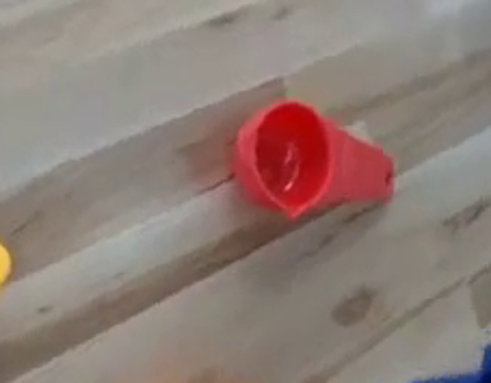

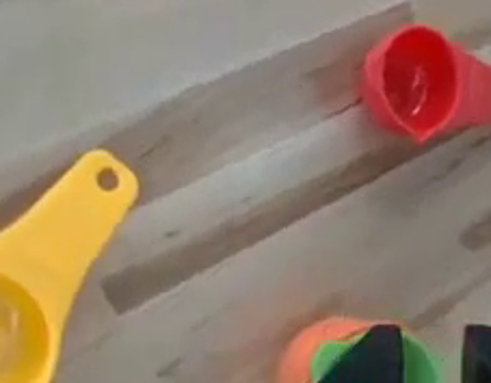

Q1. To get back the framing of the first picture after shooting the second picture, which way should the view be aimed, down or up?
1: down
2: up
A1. 2

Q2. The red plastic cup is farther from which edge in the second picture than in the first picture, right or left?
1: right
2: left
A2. 2

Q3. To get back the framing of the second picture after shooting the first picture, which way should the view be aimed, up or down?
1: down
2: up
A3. 1

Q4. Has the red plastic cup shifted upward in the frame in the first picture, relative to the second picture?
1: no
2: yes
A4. 1

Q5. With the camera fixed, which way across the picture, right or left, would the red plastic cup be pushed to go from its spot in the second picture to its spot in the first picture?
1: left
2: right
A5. 1

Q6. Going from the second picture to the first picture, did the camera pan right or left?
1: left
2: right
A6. 2

